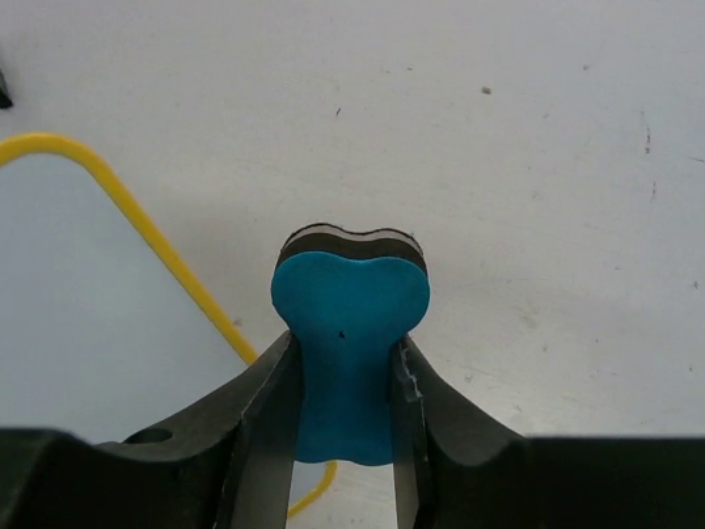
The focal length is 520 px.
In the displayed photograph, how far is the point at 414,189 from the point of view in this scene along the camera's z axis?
332 mm

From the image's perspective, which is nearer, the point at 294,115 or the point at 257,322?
the point at 257,322

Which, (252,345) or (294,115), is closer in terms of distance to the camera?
(252,345)

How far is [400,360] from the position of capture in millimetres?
118

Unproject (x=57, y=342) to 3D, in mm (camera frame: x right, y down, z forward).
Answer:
(-106, 28, 184)

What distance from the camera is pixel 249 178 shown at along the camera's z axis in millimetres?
341

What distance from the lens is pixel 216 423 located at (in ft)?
0.27

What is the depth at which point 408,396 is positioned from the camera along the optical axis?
9.5cm

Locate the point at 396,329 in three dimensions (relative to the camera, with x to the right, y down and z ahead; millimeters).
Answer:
(11, 17, 129)

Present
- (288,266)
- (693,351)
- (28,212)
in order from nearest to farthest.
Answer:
1. (288,266)
2. (28,212)
3. (693,351)

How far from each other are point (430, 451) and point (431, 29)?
370 millimetres

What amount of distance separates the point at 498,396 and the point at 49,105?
0.36 metres

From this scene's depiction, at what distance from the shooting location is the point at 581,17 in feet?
1.24

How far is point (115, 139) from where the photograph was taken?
0.36 meters

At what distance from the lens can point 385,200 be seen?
12.97 inches

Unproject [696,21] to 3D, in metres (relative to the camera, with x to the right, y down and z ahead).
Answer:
(0.251, -0.177, 0.370)

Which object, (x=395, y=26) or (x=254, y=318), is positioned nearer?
(x=254, y=318)

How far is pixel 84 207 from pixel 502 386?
8.77 inches

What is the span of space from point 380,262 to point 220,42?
325mm

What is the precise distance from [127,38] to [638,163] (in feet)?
1.22

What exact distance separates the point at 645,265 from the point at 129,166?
336 mm

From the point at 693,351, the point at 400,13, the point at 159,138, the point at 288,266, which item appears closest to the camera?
the point at 288,266

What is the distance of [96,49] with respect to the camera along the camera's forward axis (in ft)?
1.27
